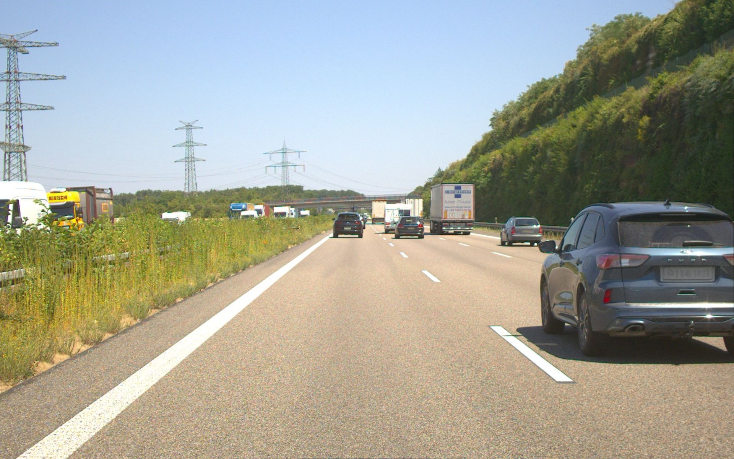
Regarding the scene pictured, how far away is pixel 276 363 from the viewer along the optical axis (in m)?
13.3

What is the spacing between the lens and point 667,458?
8269 mm

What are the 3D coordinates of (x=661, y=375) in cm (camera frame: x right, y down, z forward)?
(283, 142, 1249)

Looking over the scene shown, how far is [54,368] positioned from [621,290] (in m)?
5.58

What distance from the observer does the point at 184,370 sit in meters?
12.8

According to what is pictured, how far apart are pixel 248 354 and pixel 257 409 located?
393cm

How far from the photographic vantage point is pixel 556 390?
37.3 ft

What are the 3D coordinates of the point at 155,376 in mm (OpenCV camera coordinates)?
(-1944, 1404, 12172)

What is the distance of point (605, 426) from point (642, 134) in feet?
233

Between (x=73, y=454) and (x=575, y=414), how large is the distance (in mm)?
3911

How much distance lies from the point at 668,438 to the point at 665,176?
63182 millimetres

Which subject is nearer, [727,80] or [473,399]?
[473,399]

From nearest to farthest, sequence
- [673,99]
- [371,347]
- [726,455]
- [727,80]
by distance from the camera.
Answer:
[726,455], [371,347], [727,80], [673,99]

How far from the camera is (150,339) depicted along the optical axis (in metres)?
15.7

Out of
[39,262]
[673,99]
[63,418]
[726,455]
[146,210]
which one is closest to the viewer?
[726,455]

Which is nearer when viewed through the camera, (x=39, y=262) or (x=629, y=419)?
(x=629, y=419)

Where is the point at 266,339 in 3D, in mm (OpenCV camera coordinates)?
(-1196, 1380, 15935)

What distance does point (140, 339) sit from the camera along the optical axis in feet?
51.4

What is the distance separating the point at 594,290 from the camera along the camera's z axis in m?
14.0

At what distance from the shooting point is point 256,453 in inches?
331

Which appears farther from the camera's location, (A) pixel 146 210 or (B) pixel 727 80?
(B) pixel 727 80

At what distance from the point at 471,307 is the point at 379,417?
1207 centimetres

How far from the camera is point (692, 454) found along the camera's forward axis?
27.5 ft
